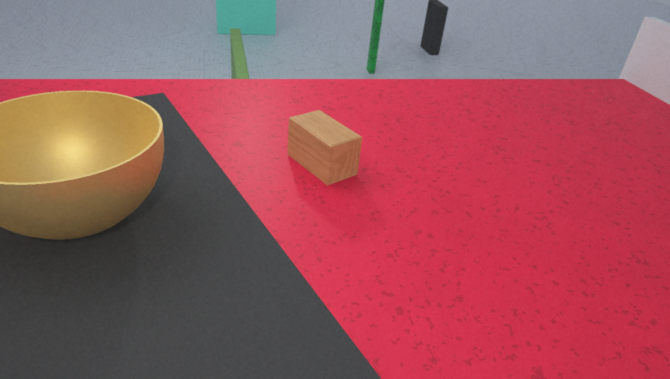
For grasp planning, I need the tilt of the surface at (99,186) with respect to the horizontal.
88°

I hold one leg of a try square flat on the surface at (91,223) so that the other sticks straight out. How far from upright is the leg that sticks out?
63°

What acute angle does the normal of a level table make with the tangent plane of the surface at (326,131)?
90°

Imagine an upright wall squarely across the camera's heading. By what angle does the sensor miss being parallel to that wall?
34°

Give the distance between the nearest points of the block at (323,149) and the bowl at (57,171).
0.16 m

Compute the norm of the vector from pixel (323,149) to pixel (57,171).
0.27 m

